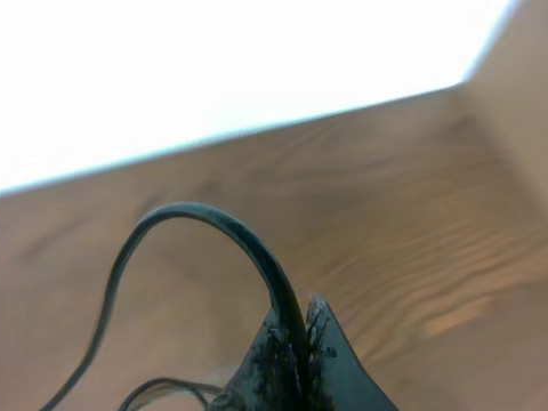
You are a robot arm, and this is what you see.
3D distance between pixel (121, 354) and pixel (348, 48) (inches): 18.0
distance camera to pixel (304, 257) (inches): 18.7
measured depth of pixel (105, 259) (inches): 18.1
